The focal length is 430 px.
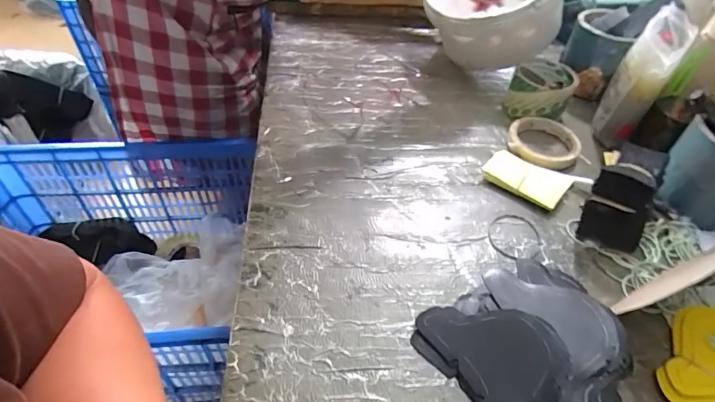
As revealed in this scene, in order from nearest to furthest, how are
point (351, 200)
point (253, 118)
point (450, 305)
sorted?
point (450, 305)
point (351, 200)
point (253, 118)

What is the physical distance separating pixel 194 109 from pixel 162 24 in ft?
0.52

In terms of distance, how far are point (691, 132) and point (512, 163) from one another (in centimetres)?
19.1

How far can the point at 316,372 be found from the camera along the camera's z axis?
1.185 feet

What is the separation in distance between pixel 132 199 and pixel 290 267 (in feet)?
2.02

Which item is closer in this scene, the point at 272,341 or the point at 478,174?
the point at 272,341

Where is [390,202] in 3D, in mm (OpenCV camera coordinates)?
(38, 2, 503)

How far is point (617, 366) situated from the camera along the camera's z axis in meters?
0.36

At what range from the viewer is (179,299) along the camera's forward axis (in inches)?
33.57

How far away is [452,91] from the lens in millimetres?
671

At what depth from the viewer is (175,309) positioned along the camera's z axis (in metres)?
0.85

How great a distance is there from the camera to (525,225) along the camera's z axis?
0.49 m

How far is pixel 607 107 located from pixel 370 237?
1.239 ft

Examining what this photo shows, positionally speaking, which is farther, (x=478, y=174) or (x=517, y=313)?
(x=478, y=174)

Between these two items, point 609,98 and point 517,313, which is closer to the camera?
point 517,313

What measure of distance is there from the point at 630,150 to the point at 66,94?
170.6 cm

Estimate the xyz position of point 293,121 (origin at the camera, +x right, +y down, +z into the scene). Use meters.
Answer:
(-0.088, -0.109, 0.589)

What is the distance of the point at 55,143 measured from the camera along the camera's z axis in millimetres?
786

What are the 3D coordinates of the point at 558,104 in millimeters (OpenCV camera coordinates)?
(283, -136, 605)

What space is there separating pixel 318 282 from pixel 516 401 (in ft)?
0.66

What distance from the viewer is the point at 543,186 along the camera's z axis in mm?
515

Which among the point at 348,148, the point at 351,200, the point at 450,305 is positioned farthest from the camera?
the point at 348,148

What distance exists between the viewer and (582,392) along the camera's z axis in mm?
346
